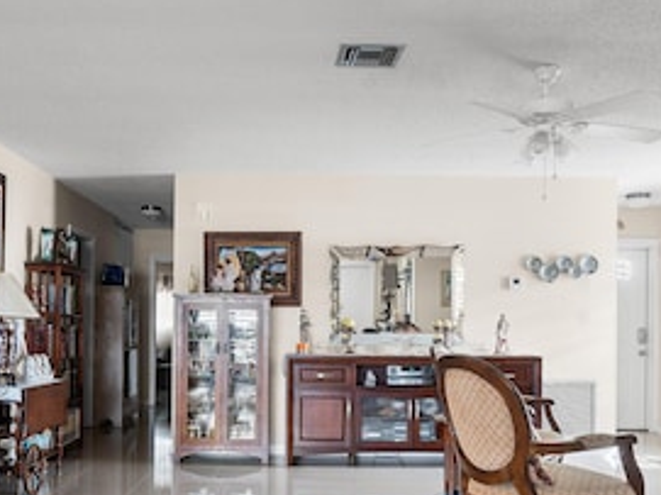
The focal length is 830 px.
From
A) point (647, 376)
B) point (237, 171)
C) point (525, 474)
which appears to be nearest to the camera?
point (525, 474)

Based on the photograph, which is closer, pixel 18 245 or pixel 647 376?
pixel 18 245

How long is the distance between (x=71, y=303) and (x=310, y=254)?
2.18m

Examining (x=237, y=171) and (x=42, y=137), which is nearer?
(x=42, y=137)

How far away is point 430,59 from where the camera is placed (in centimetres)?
414

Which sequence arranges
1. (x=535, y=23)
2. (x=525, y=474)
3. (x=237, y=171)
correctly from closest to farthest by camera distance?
(x=525, y=474) < (x=535, y=23) < (x=237, y=171)

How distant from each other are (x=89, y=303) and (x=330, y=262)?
8.86 feet

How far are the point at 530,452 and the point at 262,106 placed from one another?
2.73 meters

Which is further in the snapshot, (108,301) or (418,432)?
(108,301)

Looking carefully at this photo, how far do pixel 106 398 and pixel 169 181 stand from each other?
2.73 metres

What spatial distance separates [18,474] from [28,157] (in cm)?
266

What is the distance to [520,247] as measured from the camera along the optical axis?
23.6 ft

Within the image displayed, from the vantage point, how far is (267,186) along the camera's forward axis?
710 cm

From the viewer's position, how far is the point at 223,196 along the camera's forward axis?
7.05 metres

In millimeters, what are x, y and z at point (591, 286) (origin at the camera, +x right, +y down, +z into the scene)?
(2192, 353, 7197)

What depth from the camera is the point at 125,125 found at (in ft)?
17.8

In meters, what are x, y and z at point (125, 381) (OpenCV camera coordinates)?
(-2.45, 1.60, 9.64)

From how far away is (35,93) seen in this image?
4.69m

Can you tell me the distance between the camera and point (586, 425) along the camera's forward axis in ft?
23.0

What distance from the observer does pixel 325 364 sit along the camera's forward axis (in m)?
6.44

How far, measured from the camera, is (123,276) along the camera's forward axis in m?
8.98

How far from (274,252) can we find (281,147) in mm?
1216

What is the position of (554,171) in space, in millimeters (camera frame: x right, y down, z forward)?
(1664, -540, 6464)
